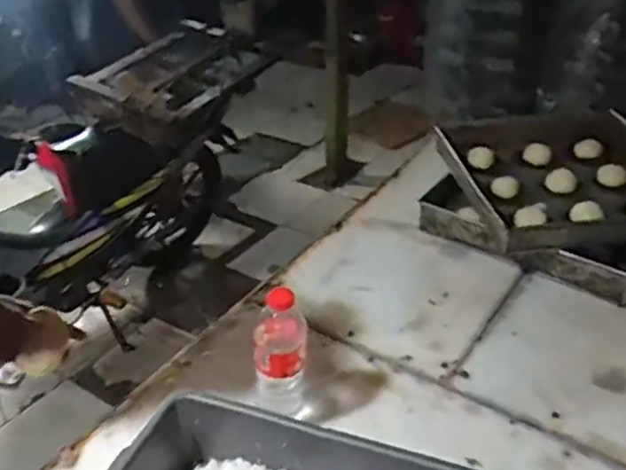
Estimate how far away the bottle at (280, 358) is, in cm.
81.8
